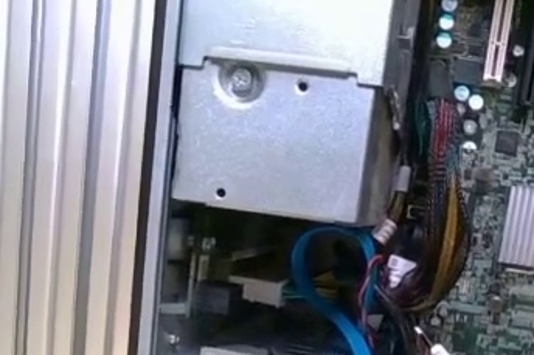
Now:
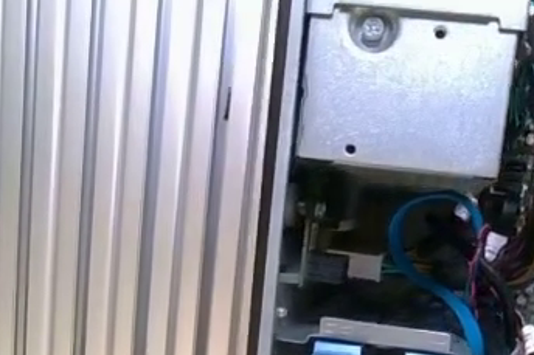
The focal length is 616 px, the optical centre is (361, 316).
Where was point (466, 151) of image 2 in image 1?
[327, 197]
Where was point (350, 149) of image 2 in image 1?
[220, 193]
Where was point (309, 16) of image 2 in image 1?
[181, 67]
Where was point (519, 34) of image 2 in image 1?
[376, 89]
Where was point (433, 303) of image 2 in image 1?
[329, 328]
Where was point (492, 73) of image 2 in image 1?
[351, 124]
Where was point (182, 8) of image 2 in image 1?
[118, 29]
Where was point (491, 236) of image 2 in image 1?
[397, 261]
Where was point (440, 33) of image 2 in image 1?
[302, 86]
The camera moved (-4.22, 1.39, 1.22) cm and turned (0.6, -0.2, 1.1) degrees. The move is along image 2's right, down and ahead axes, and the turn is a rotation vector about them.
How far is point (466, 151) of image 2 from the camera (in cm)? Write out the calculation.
Match in image 1: (327, 197)
Lens distortion: small
With the camera's turn undone = (327, 197) rotated by (-0.6, 0.2, -1.1) degrees = (327, 204)
Shift in x = 327 - 466 = -139 px
Pixels from centre = 327 - 361 = -34 px
Depth = (focal length * move right - pixels from centre * move ahead) / shift = (616 * (-4.22) - (-34) * 1.22) / (-139) = (-2599.52 - (-41.48)) / (-139) = -2558.04 / (-139) = 18.4 cm
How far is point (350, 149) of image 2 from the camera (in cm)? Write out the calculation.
Match in image 1: (220, 193)
Lens distortion: small
With the camera's turn undone = (220, 193) rotated by (-0.6, 0.2, -1.1) degrees = (220, 202)
Shift in x = 220 - 350 = -130 px
Pixels from centre = 220 - 361 = -141 px
Depth = (focal length * move right - pixels from centre * move ahead) / shift = (616 * (-4.22) - (-141) * 1.22) / (-130) = (-2599.52 - (-172.02)) / (-130) = -2427.5 / (-130) = 18.7 cm
